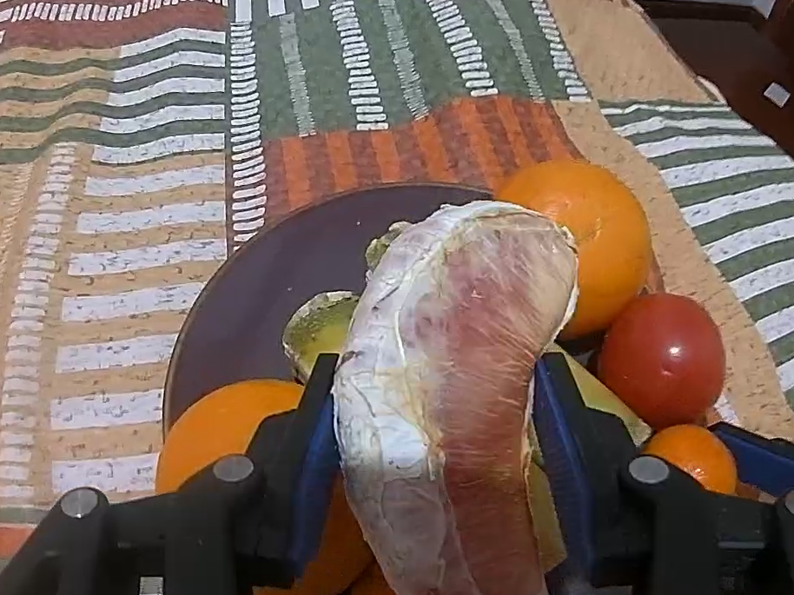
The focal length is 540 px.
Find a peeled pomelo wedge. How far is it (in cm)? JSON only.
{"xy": [459, 309], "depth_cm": 11.1}
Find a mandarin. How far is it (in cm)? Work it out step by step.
Location: (580, 195)
Edge pixels: (549, 161), (620, 310)
Size in pixels = √((620 − 549)² + (310 − 161)²) = 165 px
True size ≈ 5.9 cm
Distance from the camera = focal length × true size ÷ size in pixels = 540 × 5.9 ÷ 165 = 19.3 cm
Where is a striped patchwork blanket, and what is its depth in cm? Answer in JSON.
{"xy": [102, 102], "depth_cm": 25.6}
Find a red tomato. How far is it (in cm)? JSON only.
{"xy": [662, 360], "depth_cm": 15.8}
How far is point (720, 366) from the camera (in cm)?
16.4
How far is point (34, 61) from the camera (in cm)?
25.6
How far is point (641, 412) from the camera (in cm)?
15.9
